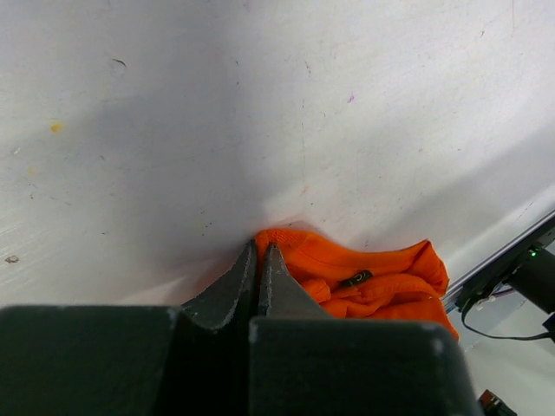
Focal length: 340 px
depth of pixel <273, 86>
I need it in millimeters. The camera is 106 mm from pixel <273, 86>.
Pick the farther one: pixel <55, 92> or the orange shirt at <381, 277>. Farther: the orange shirt at <381, 277>
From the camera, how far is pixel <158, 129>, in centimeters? Its depth is about 9.4 cm.
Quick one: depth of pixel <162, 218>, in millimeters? Close to 113 mm.
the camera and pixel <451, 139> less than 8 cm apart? No.
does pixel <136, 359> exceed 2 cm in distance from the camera Yes.
